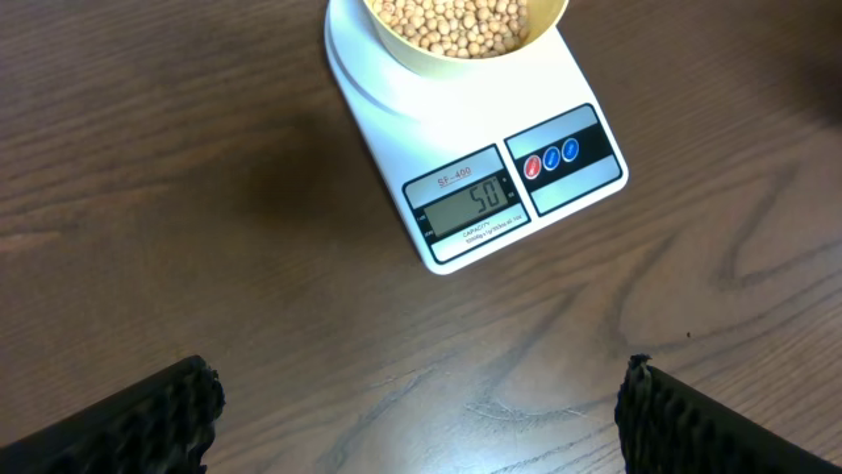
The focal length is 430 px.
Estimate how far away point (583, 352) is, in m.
0.278
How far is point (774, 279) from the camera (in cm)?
29.8
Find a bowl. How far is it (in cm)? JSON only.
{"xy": [430, 65], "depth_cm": 22.7}
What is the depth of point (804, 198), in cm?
31.0
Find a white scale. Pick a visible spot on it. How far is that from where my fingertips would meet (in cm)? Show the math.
Where the fingertips would meet: at (420, 389), depth ~ 9.5 cm
White scale: at (492, 144), depth ~ 27.3 cm
Ahead = object depth - fingertip depth = 27.3 - 9.5 = 17.8 cm
Right of the fingertips ~ 4.4 cm
Down from the fingertips ~ -9.3 cm
Straight-line distance = sqrt(ahead**2 + right**2 + down**2) = sqrt(17.8**2 + 4.4**2 + (-9.3)**2) = 20.6 cm
